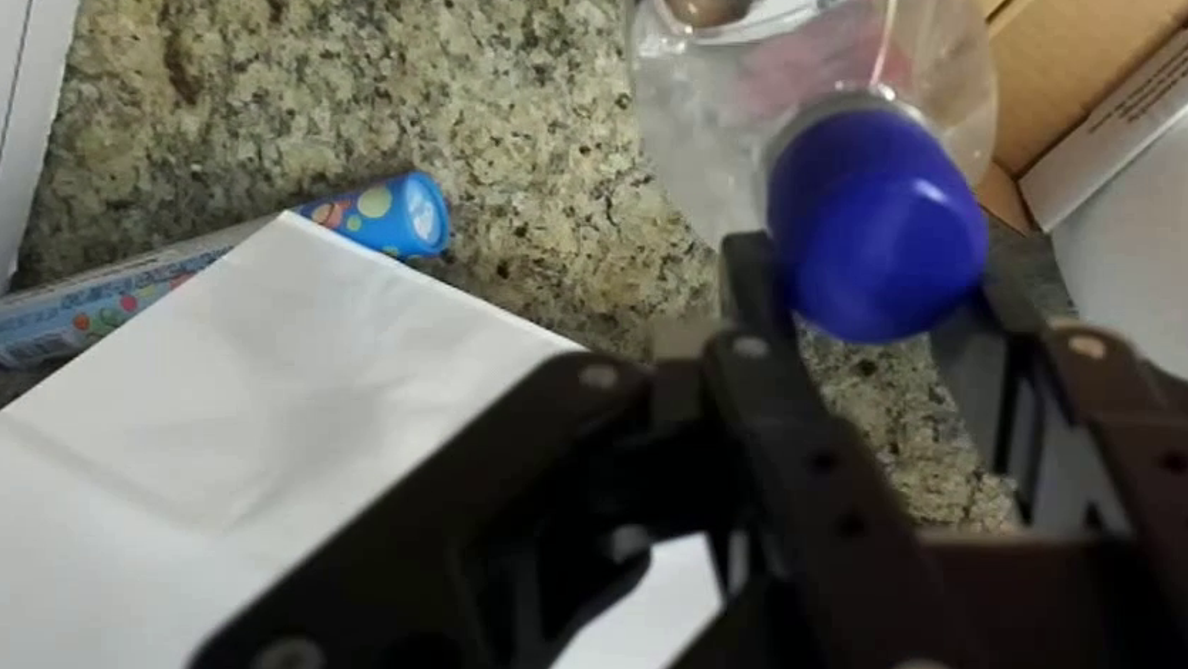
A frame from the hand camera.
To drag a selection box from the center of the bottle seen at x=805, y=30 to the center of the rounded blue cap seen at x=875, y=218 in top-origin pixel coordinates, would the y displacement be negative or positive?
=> Positive
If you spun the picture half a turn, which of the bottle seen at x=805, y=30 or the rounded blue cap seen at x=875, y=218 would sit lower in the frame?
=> The bottle
